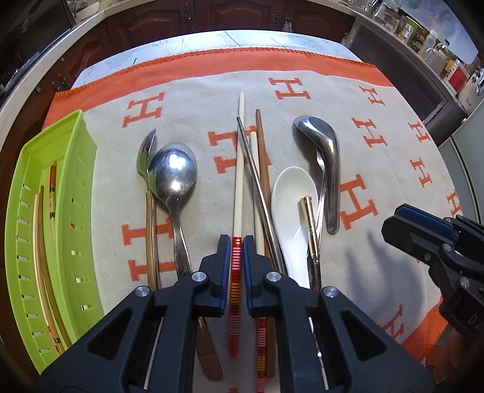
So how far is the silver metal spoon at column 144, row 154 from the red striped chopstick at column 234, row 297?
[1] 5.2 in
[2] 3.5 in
[1] 5.2 in
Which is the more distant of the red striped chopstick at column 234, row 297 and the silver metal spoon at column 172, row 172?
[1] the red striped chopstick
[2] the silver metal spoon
[2] the silver metal spoon
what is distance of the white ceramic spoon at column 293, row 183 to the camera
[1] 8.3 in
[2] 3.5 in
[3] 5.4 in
[3] 5.4 in
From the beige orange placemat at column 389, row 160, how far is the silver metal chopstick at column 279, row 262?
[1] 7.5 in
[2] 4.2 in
[1] 7.5 in
